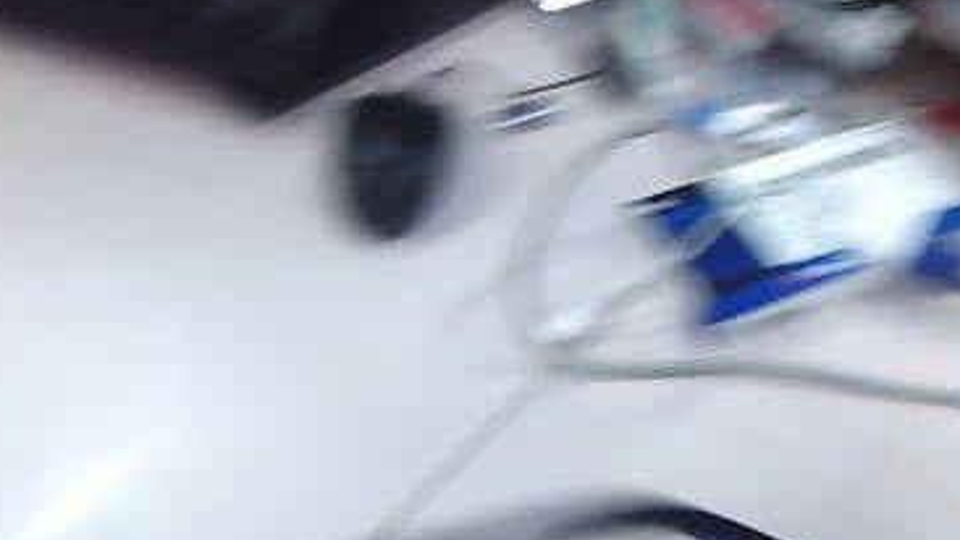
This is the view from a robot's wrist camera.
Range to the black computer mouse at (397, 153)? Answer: 62.6cm, roughly.
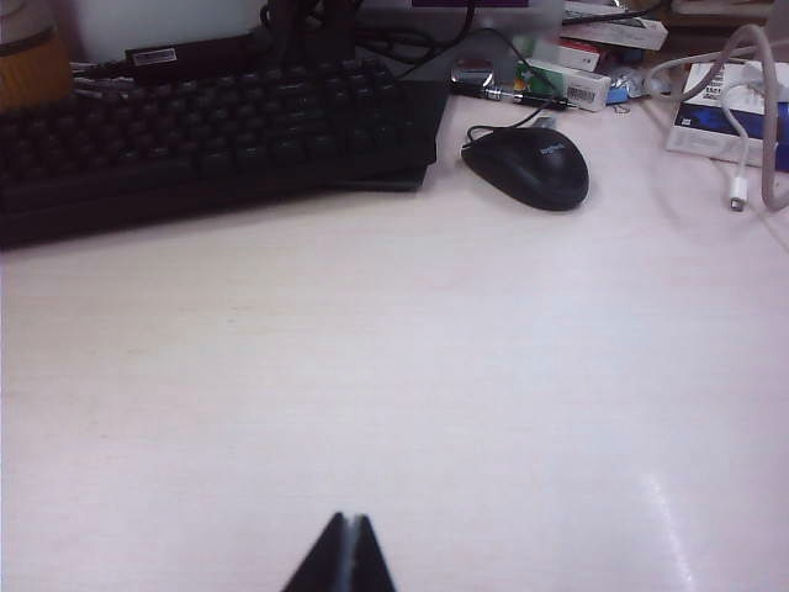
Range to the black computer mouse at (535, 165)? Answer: 38.4cm, roughly.
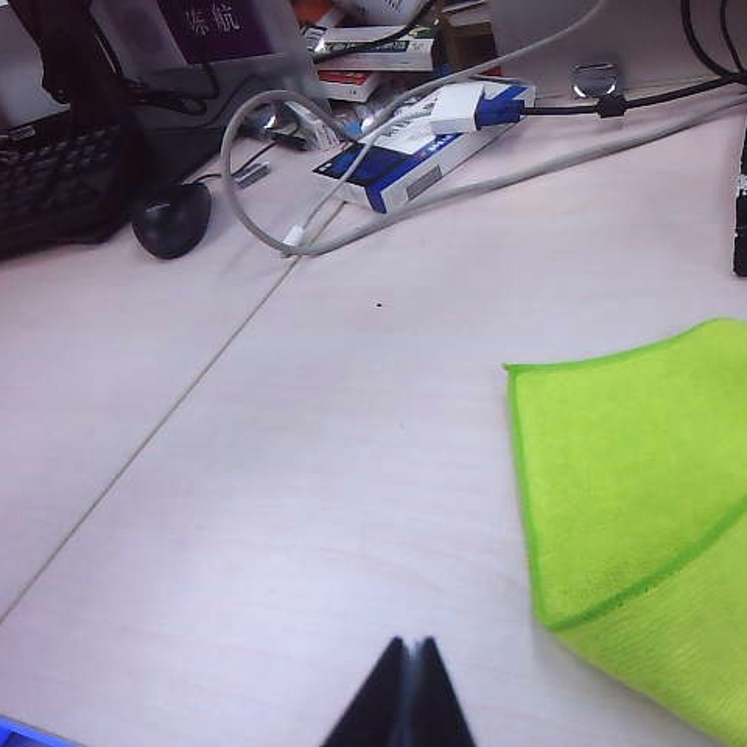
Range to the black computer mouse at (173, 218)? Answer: 59.9cm, roughly.
